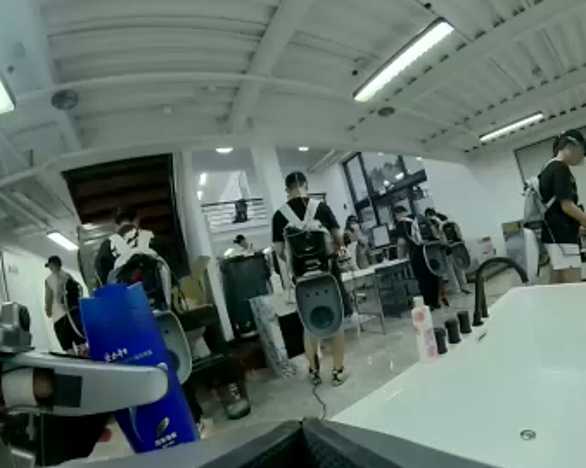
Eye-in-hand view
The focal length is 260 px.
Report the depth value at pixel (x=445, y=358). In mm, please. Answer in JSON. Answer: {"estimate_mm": 684}
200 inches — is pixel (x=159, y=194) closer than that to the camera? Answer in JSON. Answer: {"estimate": true}
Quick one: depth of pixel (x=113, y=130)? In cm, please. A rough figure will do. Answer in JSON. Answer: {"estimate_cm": 243}
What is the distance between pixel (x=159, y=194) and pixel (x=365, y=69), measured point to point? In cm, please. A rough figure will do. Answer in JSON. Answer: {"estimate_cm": 280}
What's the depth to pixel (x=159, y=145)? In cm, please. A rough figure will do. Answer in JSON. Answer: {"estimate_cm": 261}
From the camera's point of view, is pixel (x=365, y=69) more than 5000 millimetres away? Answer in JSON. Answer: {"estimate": false}
